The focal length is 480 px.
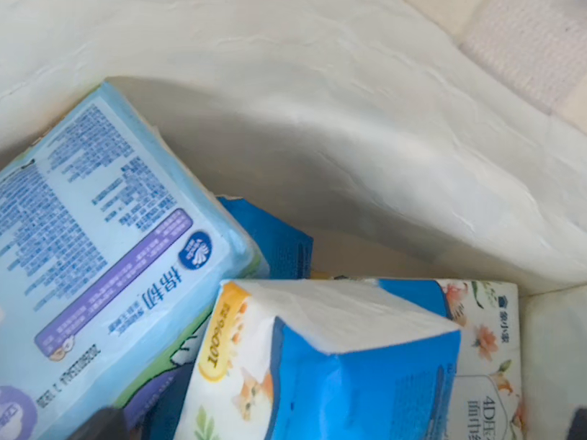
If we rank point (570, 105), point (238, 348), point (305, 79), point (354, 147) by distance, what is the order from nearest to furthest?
point (570, 105) → point (238, 348) → point (305, 79) → point (354, 147)

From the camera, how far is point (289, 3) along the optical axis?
184 millimetres

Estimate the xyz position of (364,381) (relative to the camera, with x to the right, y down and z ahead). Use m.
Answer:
(0.023, 0.046, 0.157)

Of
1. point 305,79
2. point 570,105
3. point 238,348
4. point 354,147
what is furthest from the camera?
point 354,147

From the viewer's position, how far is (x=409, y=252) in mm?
306

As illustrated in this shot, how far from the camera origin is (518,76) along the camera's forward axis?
0.15m

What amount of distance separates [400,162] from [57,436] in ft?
0.55

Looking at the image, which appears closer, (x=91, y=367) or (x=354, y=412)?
(x=354, y=412)

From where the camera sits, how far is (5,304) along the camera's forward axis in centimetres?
19.1

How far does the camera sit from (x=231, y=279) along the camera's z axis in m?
0.19

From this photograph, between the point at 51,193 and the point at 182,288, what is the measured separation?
63 mm

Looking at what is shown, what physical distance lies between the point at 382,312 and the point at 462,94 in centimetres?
8.3

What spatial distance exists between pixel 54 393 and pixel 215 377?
54mm

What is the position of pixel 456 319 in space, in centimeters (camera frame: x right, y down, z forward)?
(8.6, 4.7, 25.4)

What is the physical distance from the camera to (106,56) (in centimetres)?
20.2

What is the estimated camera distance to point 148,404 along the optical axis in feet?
0.67

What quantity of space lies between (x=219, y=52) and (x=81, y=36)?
0.06 meters

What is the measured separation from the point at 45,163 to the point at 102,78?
4.1cm

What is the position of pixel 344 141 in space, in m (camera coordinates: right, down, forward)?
(0.027, -0.039, 0.246)

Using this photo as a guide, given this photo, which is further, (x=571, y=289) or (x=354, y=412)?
(x=571, y=289)

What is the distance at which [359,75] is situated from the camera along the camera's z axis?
0.667ft

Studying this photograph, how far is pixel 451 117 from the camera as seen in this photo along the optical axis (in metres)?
0.19

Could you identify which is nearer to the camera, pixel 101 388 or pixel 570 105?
pixel 570 105
